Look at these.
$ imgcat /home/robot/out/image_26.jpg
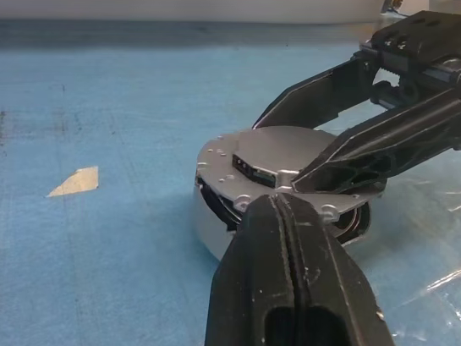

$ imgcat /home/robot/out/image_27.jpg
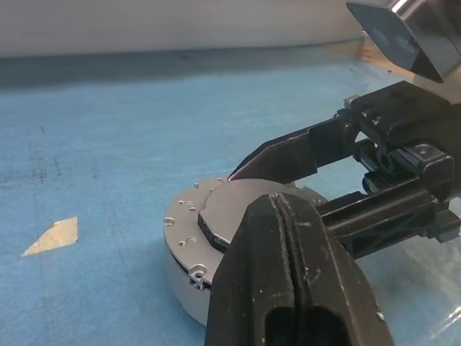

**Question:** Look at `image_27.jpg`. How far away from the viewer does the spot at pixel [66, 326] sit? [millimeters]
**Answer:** approx. 159 mm

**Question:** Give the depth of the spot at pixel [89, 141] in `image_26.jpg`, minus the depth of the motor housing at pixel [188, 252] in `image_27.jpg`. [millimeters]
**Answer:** 118 mm

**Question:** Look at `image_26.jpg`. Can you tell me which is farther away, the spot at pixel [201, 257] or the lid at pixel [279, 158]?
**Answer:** the spot at pixel [201, 257]

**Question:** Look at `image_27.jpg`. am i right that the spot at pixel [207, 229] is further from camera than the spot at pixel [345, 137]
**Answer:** nope

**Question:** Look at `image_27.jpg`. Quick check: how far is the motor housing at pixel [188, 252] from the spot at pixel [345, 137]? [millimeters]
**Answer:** approx. 105 mm

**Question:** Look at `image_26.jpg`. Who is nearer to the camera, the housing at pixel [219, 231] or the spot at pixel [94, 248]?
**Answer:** the housing at pixel [219, 231]

